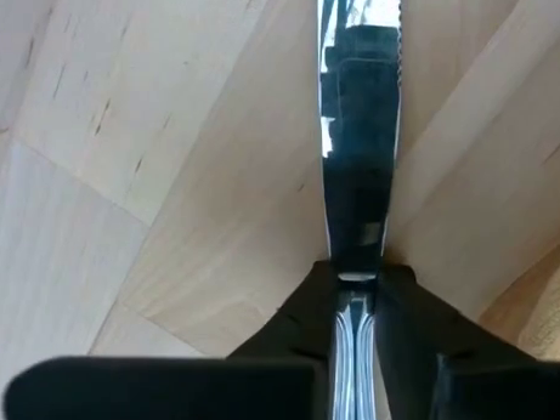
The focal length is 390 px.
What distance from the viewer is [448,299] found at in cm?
8.8

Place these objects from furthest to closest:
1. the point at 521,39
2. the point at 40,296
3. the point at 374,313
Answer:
1. the point at 40,296
2. the point at 374,313
3. the point at 521,39

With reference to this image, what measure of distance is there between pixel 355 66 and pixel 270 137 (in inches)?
0.90

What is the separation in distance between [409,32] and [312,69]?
0.019 meters

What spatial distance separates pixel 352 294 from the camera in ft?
0.293

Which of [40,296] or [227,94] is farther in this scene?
[40,296]

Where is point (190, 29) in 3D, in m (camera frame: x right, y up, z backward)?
(-0.018, 0.037, -0.083)

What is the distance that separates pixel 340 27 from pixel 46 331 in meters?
0.116

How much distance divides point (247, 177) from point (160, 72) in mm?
29

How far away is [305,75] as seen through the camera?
0.078 metres

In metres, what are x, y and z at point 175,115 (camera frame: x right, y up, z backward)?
(-0.023, 0.021, -0.090)

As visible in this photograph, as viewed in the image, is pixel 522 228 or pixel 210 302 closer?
pixel 522 228

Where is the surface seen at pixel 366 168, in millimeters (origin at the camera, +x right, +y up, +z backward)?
(18, 9, -80)

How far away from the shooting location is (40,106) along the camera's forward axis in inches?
3.76

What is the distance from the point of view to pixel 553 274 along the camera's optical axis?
0.255 feet

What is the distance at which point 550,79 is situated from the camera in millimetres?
68

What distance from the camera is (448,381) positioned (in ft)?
0.178

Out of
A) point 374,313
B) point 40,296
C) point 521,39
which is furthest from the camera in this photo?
point 40,296

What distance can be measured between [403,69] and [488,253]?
0.140ft

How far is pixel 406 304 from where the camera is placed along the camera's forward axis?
0.078 meters

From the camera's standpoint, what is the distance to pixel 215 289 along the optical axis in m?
0.103

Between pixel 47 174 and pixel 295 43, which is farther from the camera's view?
pixel 47 174

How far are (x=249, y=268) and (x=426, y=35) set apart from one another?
65 mm
